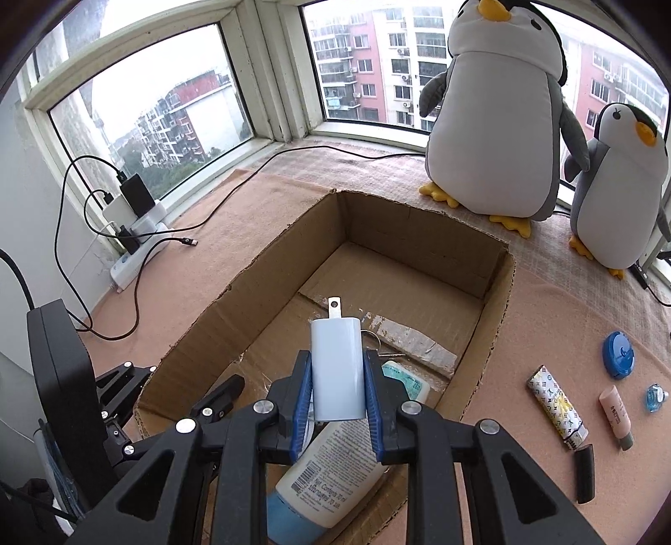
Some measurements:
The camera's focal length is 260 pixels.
**What depth would a depth sensor at the camera report for the spot at pixel 223,259?**
Around 0.293 m.

**The spot at pixel 517,380 and the spot at pixel 223,259: distance?**
Around 0.330 m.

**how far apart the spot at pixel 159,223 and the spot at pixel 428,289**
Around 0.405 m.

**hey which is further back, the spot at pixel 517,380 or the spot at pixel 159,223**
The spot at pixel 159,223.

